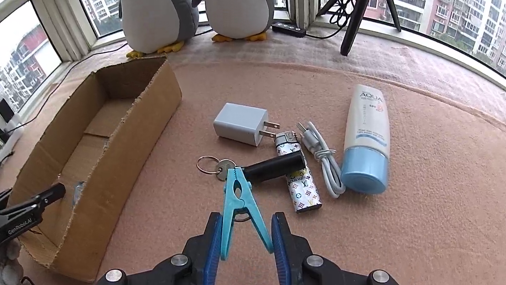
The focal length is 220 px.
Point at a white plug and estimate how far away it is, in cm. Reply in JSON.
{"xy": [244, 124], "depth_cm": 20.9}
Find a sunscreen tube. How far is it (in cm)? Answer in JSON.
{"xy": [367, 137], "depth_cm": 17.5}
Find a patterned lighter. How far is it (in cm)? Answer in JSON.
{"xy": [303, 191], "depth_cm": 17.5}
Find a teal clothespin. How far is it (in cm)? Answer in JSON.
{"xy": [244, 204], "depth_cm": 11.9}
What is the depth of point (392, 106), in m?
0.230
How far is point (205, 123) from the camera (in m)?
0.249
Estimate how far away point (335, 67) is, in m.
0.288
